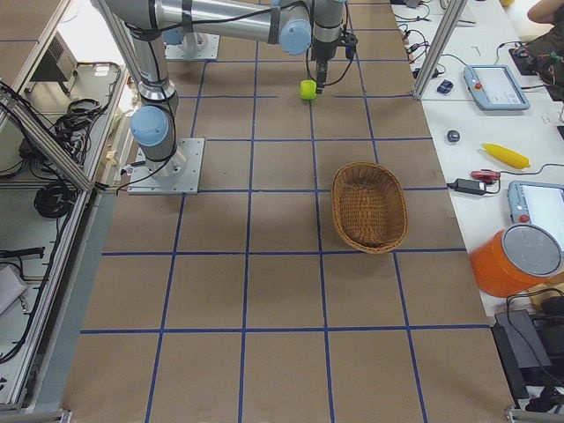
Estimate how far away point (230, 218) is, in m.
1.127
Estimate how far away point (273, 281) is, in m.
1.020
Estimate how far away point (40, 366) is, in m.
1.636
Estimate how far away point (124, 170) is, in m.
1.216
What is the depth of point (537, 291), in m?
1.049
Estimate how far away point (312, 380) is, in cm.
88.3
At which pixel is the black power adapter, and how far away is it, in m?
(466, 185), 1.257 m
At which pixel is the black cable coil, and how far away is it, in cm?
(55, 200), 197.0 cm
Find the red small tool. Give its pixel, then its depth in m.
(486, 175), 1.273 m
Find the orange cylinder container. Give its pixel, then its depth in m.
(516, 258), 0.912 m
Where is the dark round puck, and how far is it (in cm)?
(452, 136), 138.7 cm
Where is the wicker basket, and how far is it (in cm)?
(370, 215), 111.1 cm
